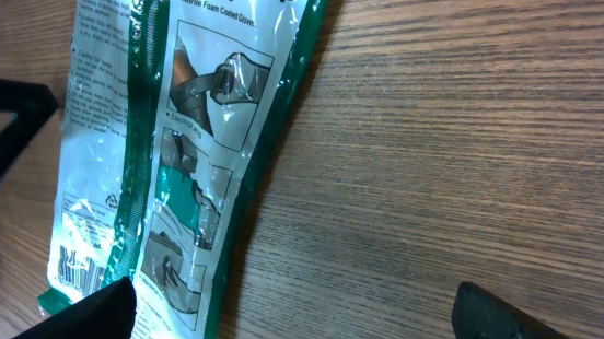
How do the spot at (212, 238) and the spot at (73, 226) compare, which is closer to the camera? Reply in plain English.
The spot at (212, 238) is nearer the lens.
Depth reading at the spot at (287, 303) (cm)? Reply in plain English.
Somewhere near 15.9 cm.
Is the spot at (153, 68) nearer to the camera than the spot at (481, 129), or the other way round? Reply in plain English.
Looks like the spot at (481, 129).
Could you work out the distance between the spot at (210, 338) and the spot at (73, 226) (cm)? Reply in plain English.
Looks like 10.8 cm.
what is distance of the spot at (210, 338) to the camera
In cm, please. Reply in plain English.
Approximately 17.2 cm.
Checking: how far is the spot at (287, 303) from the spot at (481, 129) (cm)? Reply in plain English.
Around 10.7 cm.
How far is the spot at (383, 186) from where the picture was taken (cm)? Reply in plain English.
Roughly 12.8 cm from the viewpoint.
